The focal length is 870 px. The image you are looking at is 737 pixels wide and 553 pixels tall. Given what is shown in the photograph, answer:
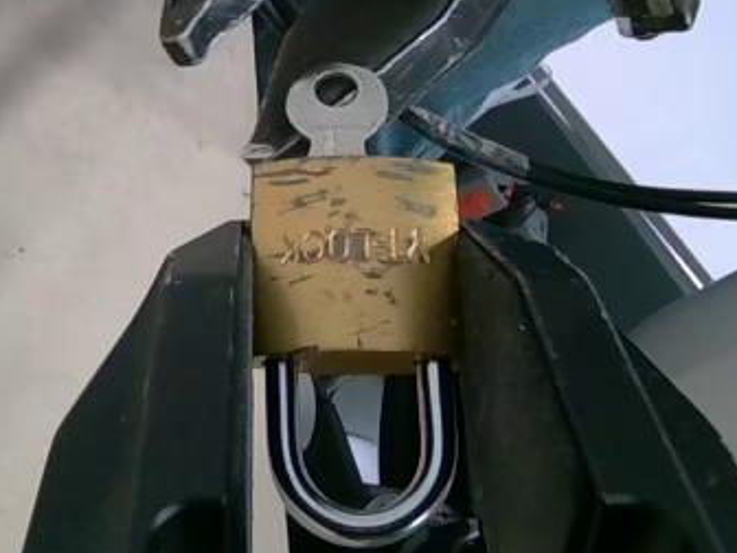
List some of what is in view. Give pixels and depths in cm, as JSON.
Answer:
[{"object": "small gold-coloured brass padlock", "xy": [354, 264], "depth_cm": 9.1}]

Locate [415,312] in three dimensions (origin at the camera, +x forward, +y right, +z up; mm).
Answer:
(91, 5, -4)

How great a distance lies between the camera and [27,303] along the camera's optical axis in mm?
210

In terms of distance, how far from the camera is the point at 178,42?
9.7 centimetres

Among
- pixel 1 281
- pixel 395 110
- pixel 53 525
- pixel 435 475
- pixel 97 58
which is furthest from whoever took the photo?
pixel 97 58

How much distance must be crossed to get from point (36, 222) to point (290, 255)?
0.500 feet

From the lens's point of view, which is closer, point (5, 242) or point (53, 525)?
point (53, 525)

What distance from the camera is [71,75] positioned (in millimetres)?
249

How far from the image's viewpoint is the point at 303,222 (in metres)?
0.092

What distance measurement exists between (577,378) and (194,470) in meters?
0.030

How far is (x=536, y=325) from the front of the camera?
75 mm

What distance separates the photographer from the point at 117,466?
0.063 metres

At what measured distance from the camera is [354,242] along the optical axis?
0.092m

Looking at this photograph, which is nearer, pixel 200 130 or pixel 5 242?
pixel 5 242

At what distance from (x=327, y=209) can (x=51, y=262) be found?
5.90 inches

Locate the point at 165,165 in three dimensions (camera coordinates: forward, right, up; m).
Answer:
(0.268, -0.064, 0.035)

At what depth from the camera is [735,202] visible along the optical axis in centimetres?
29.3

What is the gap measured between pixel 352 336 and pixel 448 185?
20mm
